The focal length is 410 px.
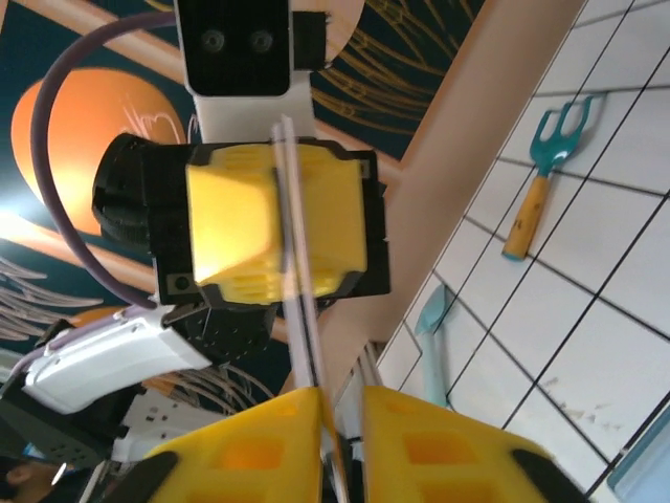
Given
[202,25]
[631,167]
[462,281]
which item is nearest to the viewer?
[202,25]

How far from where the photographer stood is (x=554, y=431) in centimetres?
35.6

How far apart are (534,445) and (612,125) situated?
48.5 cm

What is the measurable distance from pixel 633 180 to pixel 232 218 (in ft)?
1.375

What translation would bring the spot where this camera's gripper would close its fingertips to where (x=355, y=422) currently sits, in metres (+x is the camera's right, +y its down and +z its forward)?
(0.034, 0.253, 0.618)

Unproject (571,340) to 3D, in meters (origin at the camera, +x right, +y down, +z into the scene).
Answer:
(0.217, 0.077, 0.377)

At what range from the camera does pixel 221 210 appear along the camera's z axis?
101 millimetres

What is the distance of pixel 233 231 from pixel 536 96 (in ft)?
2.061

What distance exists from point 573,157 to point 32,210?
778 mm

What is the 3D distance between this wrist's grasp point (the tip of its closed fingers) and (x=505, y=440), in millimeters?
38

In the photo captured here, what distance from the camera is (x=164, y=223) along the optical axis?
0.558 ft

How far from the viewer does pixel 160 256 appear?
6.84 inches

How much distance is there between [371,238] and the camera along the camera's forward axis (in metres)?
0.179

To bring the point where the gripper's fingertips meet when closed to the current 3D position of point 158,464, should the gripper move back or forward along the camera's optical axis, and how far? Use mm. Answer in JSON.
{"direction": "back", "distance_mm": 33}

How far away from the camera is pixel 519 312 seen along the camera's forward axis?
1.489 ft

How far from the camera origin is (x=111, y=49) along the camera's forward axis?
59.1cm

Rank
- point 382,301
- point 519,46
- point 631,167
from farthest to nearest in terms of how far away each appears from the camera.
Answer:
1. point 382,301
2. point 519,46
3. point 631,167

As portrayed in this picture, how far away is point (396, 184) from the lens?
70.6 cm

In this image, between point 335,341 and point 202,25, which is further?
point 335,341

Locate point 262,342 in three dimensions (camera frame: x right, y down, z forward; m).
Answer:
(-0.051, 0.060, 0.290)

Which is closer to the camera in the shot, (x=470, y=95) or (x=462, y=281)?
(x=462, y=281)

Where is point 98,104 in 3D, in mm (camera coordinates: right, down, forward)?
(-353, -227, 613)

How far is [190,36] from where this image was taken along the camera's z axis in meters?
0.151

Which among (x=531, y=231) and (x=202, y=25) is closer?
(x=202, y=25)

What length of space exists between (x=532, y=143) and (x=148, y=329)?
18.92 inches

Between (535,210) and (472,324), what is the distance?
0.519 ft

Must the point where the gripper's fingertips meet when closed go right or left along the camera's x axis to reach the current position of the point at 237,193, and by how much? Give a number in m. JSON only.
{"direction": "left", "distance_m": 0.026}
